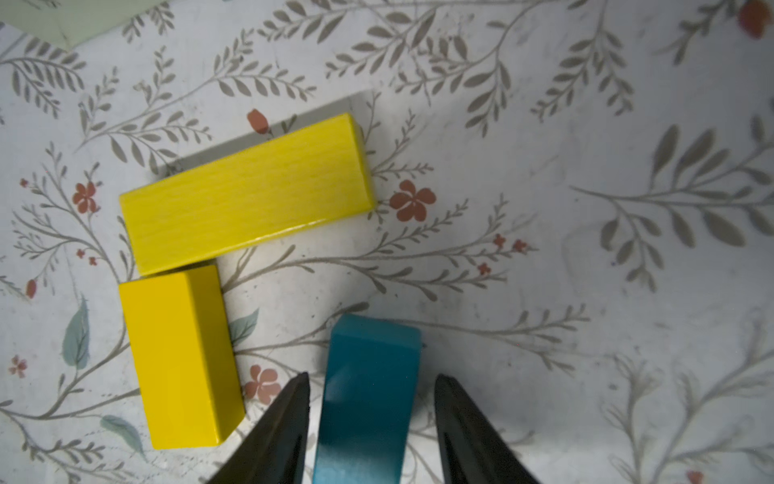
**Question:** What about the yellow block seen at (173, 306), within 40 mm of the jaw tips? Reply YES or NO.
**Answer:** NO

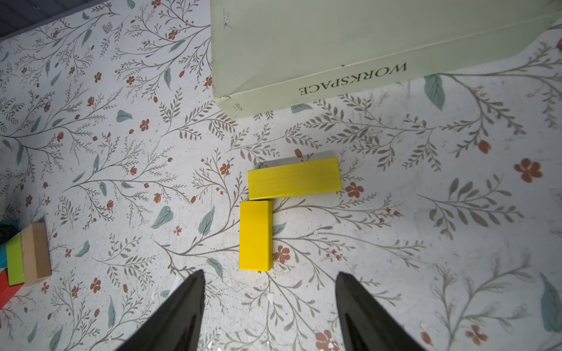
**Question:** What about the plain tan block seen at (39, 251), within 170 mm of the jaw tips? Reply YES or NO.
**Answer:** NO

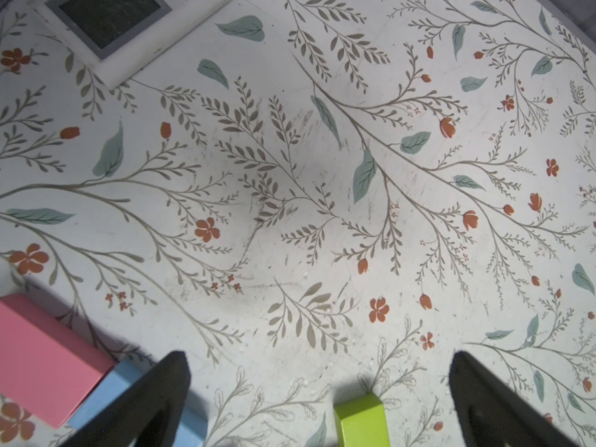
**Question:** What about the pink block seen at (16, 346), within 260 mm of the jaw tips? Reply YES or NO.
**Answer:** YES

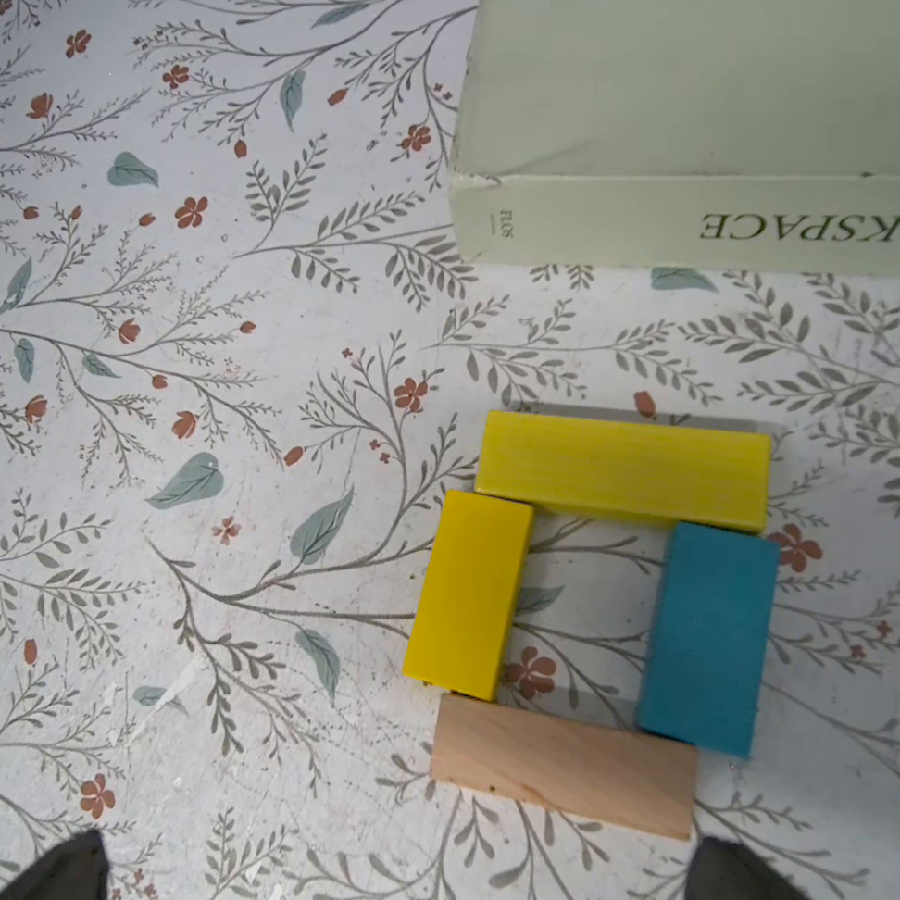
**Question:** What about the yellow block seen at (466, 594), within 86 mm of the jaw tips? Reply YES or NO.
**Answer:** NO

